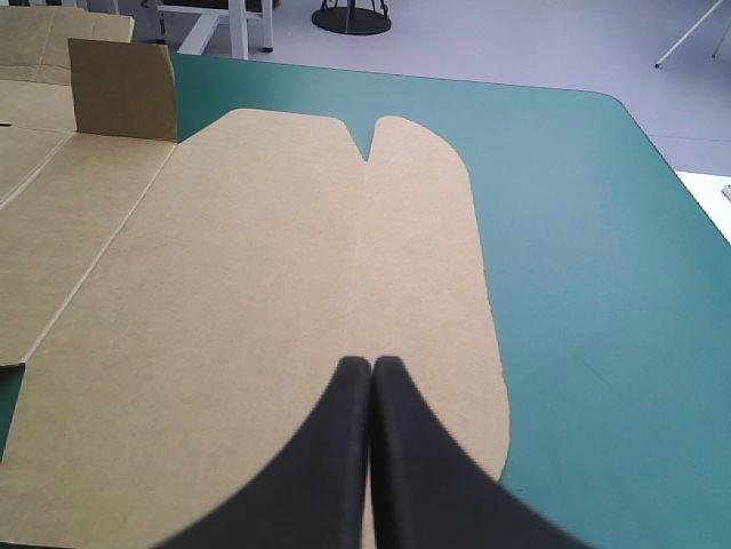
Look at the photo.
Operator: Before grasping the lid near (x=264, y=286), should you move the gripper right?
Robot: No
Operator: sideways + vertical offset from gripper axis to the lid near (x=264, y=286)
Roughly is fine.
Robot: You'd move 0.07 m to the left and 0.09 m down.
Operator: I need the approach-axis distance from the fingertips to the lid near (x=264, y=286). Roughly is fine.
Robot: Roughly 0.25 m ahead of the tips.
